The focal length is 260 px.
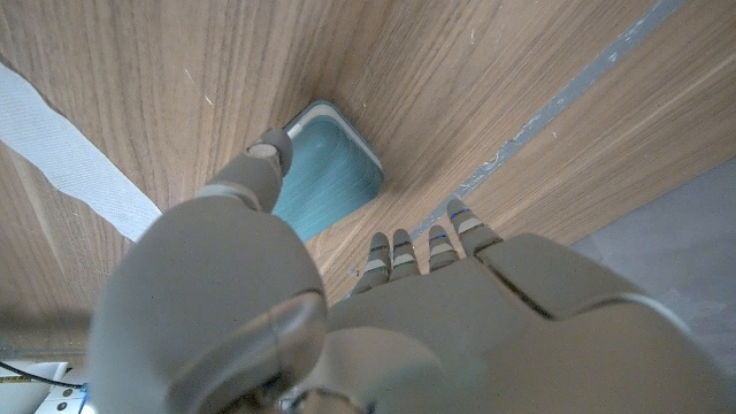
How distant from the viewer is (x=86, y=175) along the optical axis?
0.672 ft

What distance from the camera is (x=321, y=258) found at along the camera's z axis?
1.121 ft

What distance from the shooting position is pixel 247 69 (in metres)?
0.16

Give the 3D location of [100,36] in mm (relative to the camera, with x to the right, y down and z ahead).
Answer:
(-146, -91, 142)

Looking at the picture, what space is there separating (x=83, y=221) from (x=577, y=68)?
440mm

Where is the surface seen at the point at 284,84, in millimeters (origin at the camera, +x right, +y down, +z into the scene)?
(-53, -80, 173)

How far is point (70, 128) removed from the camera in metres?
0.18

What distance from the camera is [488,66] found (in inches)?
7.16

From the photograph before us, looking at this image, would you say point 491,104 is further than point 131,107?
Yes

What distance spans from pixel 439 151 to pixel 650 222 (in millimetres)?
325

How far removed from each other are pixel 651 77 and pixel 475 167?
0.464 ft

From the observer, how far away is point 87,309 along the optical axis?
365mm

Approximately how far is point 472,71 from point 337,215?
139 millimetres

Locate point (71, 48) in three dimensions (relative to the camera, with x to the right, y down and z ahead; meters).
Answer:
(-0.165, -0.086, 0.145)

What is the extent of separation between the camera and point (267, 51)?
0.16 meters

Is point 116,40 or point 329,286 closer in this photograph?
point 116,40

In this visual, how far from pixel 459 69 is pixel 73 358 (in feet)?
2.56

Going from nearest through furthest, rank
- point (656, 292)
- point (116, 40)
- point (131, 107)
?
point (116, 40) → point (131, 107) → point (656, 292)

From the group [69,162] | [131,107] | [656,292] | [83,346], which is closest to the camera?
[131,107]

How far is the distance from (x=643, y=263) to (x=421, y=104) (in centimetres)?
36.8

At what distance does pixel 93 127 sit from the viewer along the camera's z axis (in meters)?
0.18

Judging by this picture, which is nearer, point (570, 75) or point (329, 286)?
point (570, 75)

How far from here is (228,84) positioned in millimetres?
168
